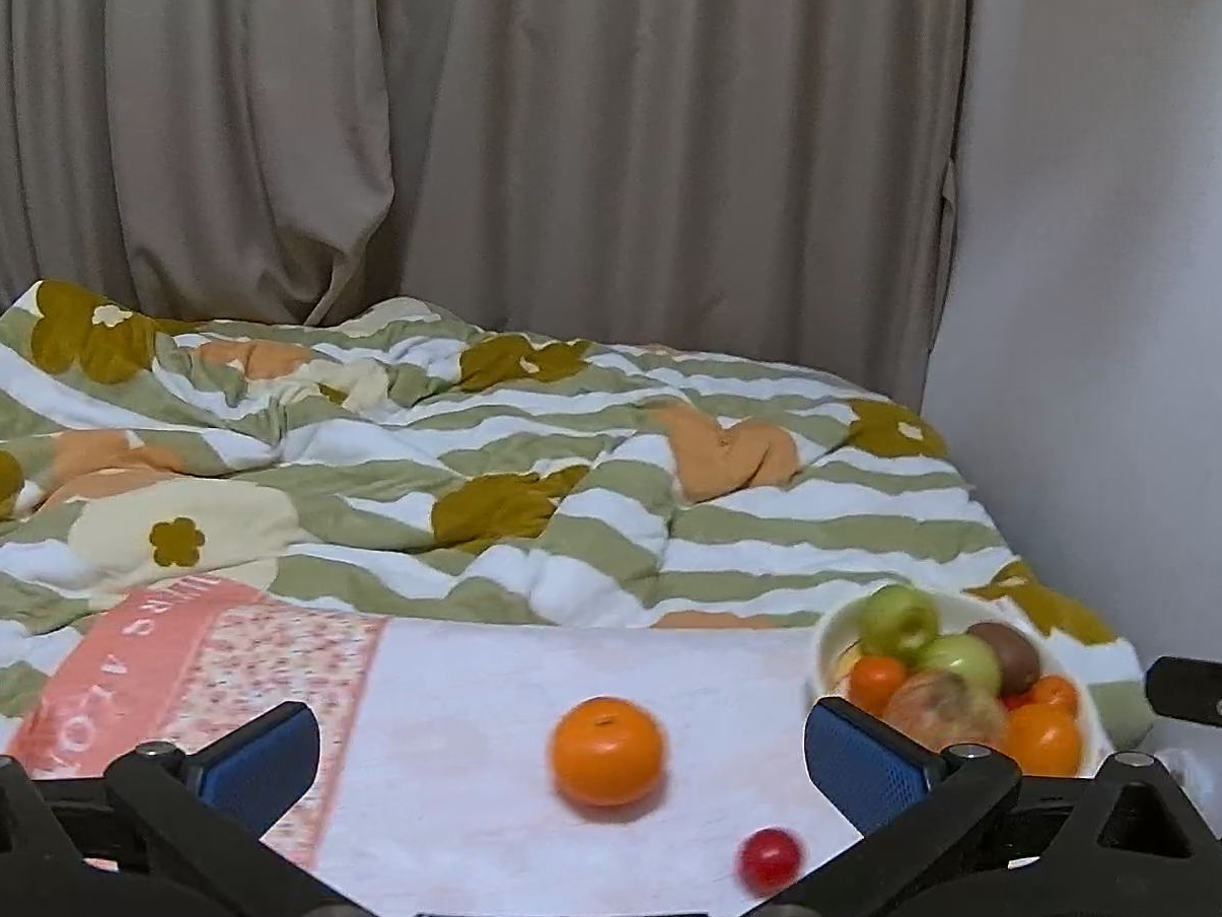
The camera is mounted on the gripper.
1. Does the orange at column 609, row 742 measure wider than 3cm across?
1) No 2) Yes
2
2. Which object has the greater depth, the orange at column 609, row 742 or the tomato at column 874, row 678?
1) the orange 2) the tomato
2
